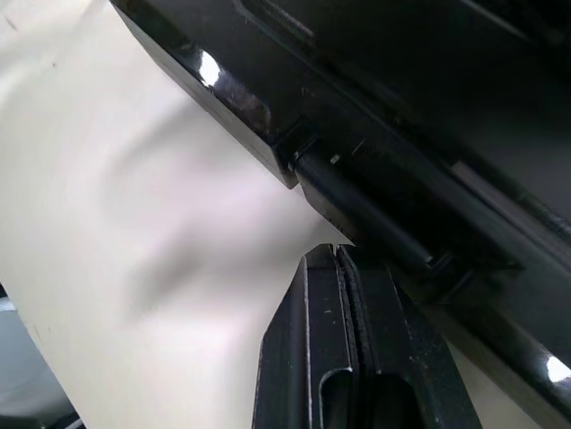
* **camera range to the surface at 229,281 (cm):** 10.9
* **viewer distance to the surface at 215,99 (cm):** 8.6
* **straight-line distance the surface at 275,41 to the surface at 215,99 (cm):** 1.8
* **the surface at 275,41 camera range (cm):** 8.3
